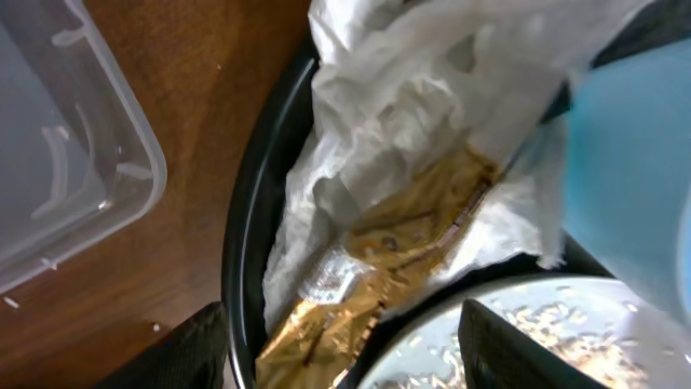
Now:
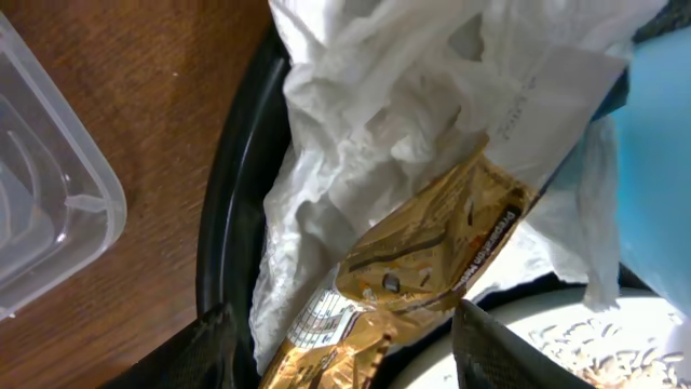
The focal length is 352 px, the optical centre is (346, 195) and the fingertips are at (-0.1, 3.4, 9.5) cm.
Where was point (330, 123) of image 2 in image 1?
[347, 114]
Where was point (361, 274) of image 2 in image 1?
[364, 237]
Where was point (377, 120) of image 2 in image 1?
[385, 115]
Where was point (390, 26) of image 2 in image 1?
[401, 40]
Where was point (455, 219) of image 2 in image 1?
[443, 195]
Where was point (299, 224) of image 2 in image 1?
[314, 197]
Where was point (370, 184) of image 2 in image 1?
[375, 168]
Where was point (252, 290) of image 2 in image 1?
[267, 255]
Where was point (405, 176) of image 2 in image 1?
[405, 163]
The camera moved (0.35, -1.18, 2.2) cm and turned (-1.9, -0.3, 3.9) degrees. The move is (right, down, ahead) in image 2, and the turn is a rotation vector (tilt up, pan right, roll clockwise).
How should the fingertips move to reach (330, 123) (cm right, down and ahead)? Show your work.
Same point in image 1: (347, 114)
Lens distortion: small
With the camera's turn undone = (347, 114) rotated by (1.9, 0.3, -3.9) degrees = (343, 102)
Disparity in y = 102 - 123 = -21 px
Pixels from centre = 102 - 195 = -93 px
Depth = (focal length * move down - pixels from centre * move ahead) / disparity = (352 * (-1.18) - (-93) * 2.2) / (-21) = (-415.36 - (-204.6)) / (-21) = -210.76 / (-21) = 10.0 cm
Right of the camera = (x - centre x) * depth / focal length = (330 - 346) * 10.0 / 352 = -0.5 cm
Down from the camera = (y - centre y) * depth / focal length = (123 - 195) * 10.0 / 352 = -2.0 cm
From the fingertips = (right, down, depth) - fingertips = (-0.5, -2.0, 10.0) - (-0.1, 3.4, 9.5) = (-0.4, -5.4, 0.5) cm
Between the fingers? no
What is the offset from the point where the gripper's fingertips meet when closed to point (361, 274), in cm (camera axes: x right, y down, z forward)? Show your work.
Same point in image 1: (364, 237)
Lens distortion: small
With the camera's turn undone = (364, 237) rotated by (1.9, 0.3, -3.9) degrees = (368, 224)
Disparity in y = 224 - 274 = -50 px
Pixels from centre = 224 - 195 = 29 px
Depth = (focal length * move down - pixels from centre * move ahead) / disparity = (352 * (-1.18) - 29 * 2.2) / (-50) = (-415.36 - 63.8) / (-50) = -479.16 / (-50) = 9.6 cm
Right of the camera = (x - centre x) * depth / focal length = (361 - 346) * 9.6 / 352 = 0.4 cm
Down from the camera = (y - centre y) * depth / focal length = (274 - 195) * 9.6 / 352 = 2.2 cm
From the fingertips = (right, down, depth) - fingertips = (0.4, 2.2, 9.6) - (-0.1, 3.4, 9.5) = (0.5, -1.2, 0.1) cm
Between the fingers? maybe
